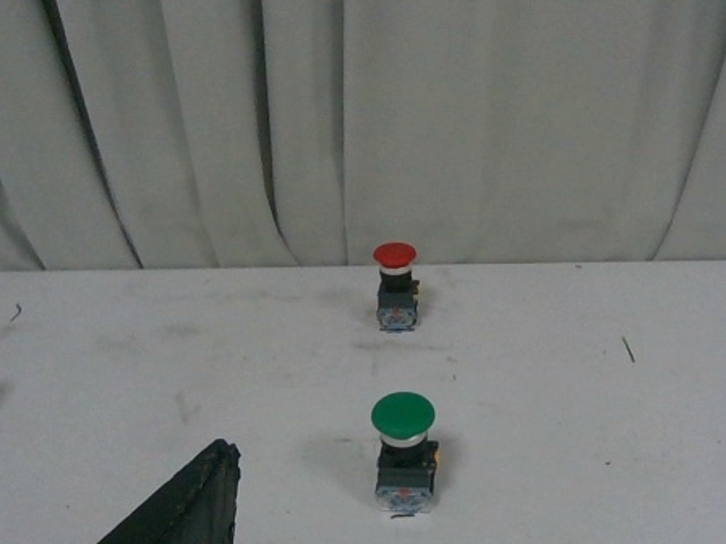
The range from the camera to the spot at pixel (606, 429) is 46.3 cm.
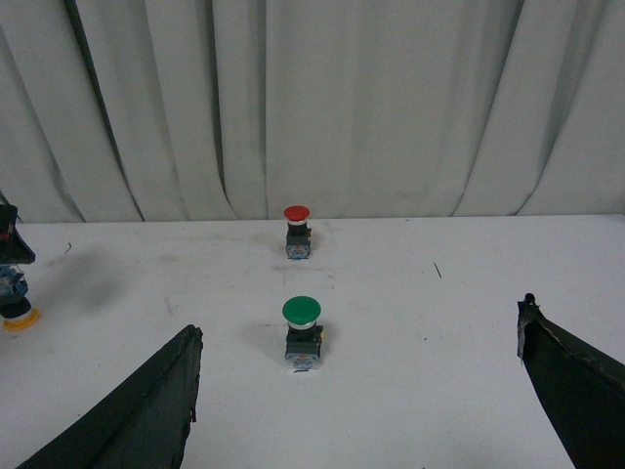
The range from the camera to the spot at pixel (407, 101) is 57.3 cm.
